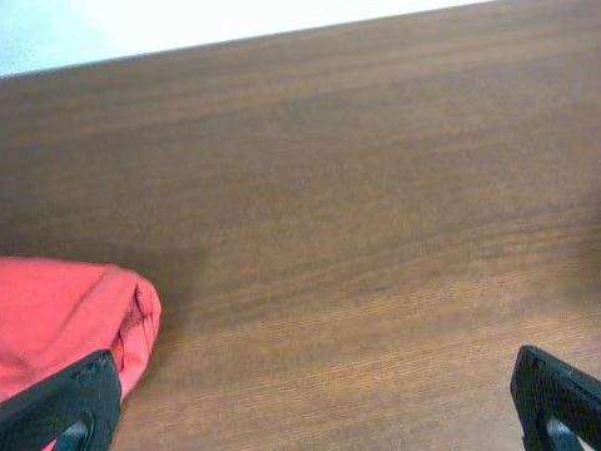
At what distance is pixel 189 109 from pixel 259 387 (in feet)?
1.127

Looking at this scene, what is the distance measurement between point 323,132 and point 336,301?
0.208 m

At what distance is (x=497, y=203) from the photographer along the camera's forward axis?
1.311 feet

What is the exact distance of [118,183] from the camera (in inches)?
17.64

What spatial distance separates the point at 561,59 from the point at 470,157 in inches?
9.15

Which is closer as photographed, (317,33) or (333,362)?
(333,362)

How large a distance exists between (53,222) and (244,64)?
30.4cm

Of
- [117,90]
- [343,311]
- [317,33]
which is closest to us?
[343,311]

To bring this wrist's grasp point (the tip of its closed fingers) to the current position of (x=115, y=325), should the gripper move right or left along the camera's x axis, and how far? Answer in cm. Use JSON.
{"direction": "left", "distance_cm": 13.7}

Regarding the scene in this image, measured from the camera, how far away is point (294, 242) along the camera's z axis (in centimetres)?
39.2

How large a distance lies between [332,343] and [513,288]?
168 mm

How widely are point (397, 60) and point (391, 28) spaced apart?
0.253 feet

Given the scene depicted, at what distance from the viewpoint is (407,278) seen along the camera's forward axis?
0.363m

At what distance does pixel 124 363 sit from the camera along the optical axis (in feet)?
1.011

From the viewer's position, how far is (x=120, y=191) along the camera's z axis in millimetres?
442

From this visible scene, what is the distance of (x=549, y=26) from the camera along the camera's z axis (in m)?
0.559

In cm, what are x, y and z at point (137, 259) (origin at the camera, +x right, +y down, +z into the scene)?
(-15.5, 3.3, 39.3)

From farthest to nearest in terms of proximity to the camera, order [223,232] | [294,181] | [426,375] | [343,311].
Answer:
1. [294,181]
2. [223,232]
3. [343,311]
4. [426,375]

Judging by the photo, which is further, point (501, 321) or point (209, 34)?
point (209, 34)

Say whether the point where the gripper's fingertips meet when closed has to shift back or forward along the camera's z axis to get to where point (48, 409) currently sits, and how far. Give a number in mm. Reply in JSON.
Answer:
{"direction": "back", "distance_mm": 22}

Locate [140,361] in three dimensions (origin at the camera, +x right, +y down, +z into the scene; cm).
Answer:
(-12.0, 10.3, 31.1)

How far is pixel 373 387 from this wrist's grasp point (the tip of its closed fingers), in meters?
0.245

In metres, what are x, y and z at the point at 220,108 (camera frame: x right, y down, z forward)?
(-0.097, -0.144, 0.504)

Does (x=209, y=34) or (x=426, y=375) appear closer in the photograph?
(x=426, y=375)

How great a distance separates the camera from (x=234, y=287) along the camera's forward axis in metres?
0.371

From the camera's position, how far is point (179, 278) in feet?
1.243

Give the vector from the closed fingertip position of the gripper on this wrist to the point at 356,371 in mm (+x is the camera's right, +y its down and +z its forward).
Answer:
(41, 83, 228)
